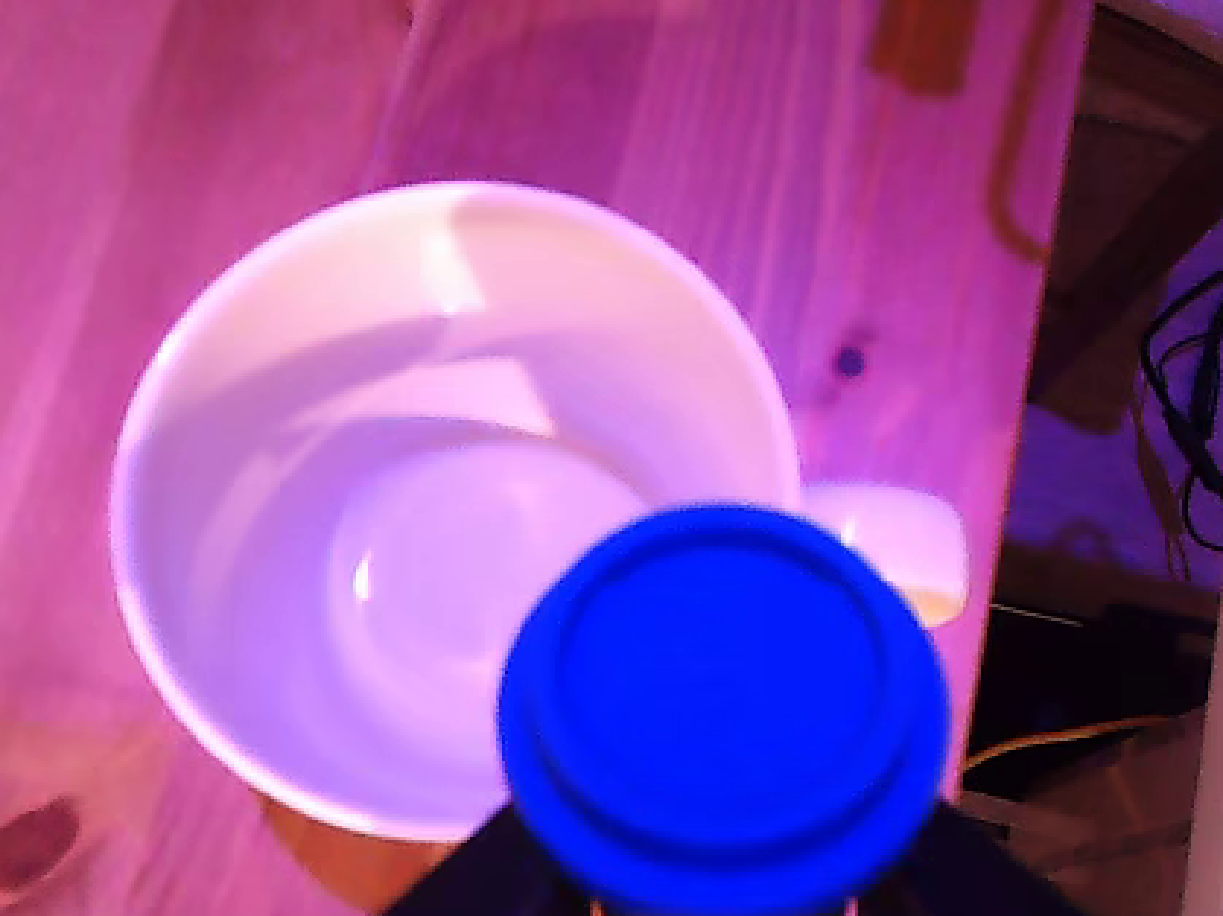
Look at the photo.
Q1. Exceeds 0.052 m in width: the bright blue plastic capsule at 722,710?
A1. No.

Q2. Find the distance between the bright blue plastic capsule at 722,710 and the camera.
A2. It's roughly 3.3 in from the lens.

